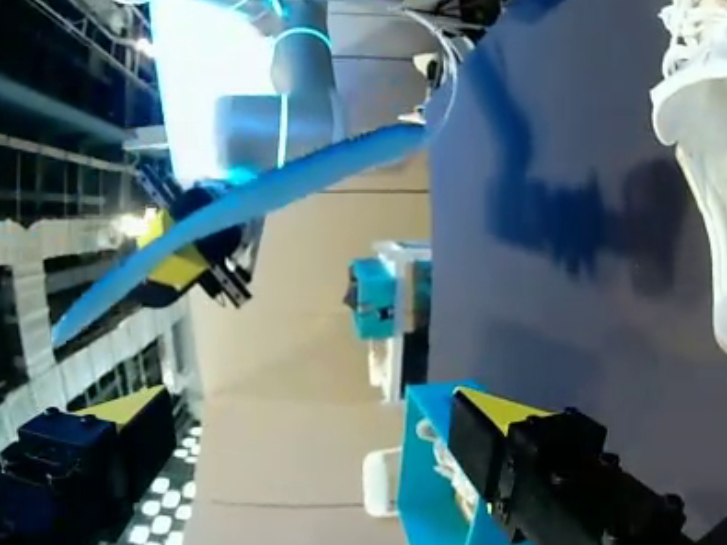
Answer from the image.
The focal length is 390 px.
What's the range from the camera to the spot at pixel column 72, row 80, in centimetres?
393.5
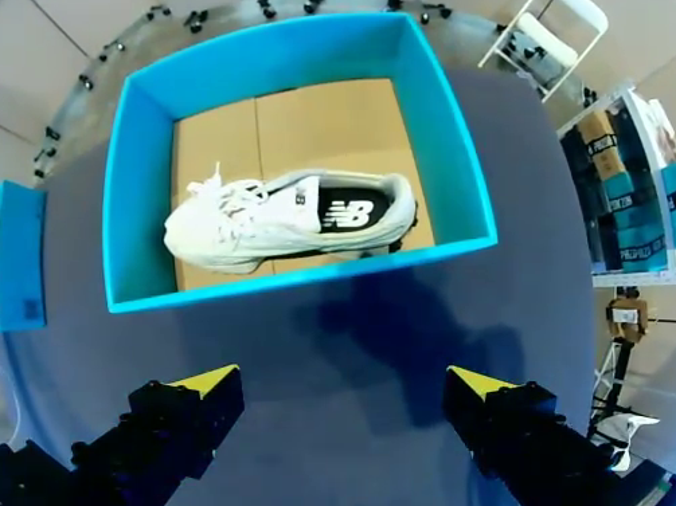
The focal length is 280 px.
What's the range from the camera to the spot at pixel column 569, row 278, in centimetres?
35.4
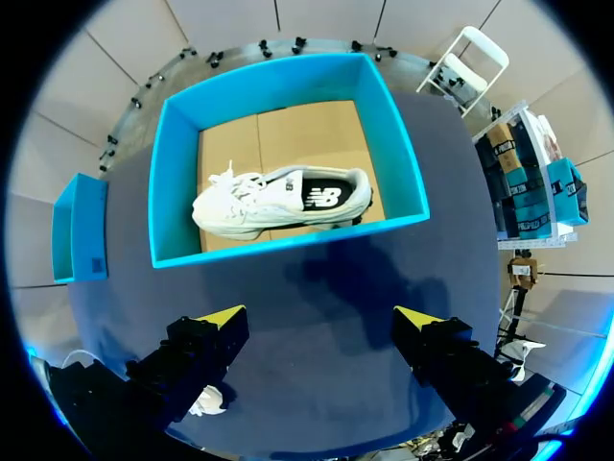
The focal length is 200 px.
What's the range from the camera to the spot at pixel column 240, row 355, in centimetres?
33.6
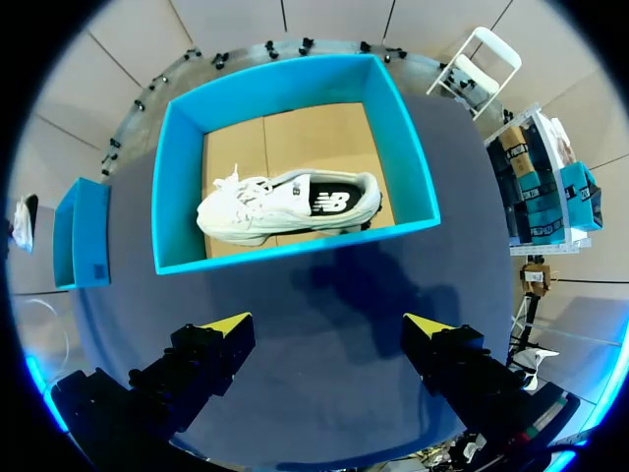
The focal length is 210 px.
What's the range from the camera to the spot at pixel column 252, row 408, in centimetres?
32.8
